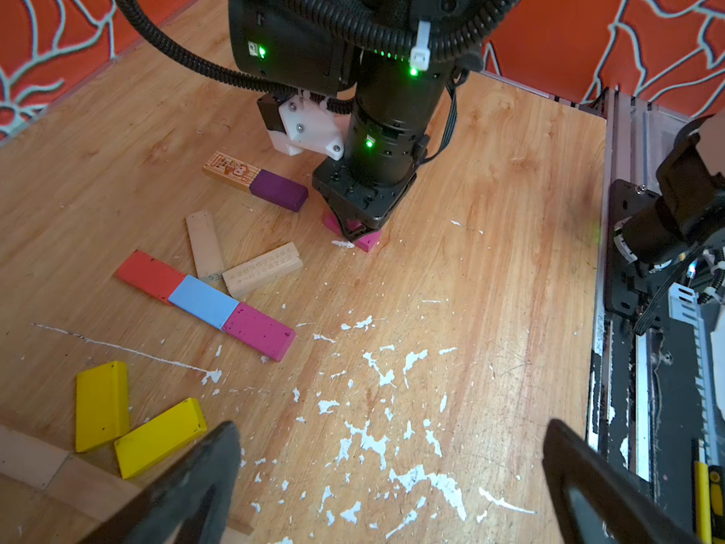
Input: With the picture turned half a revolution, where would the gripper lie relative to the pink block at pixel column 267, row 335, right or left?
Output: left
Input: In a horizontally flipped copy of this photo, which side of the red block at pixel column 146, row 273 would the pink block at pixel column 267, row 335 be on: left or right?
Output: left
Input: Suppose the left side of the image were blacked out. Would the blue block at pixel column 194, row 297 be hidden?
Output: yes
